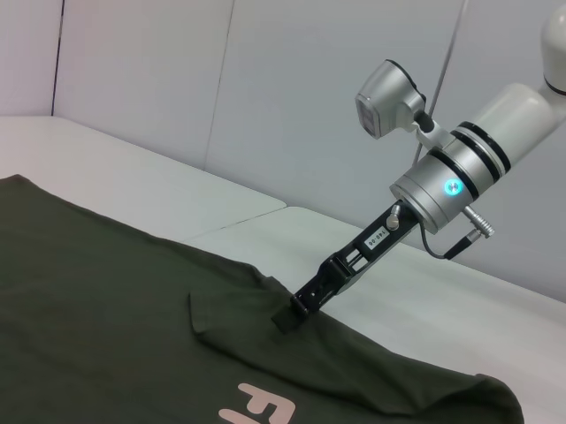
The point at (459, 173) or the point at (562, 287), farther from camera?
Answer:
the point at (562, 287)
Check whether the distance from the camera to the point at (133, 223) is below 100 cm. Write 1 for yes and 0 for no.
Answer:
1
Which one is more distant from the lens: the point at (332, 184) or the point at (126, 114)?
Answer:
the point at (126, 114)
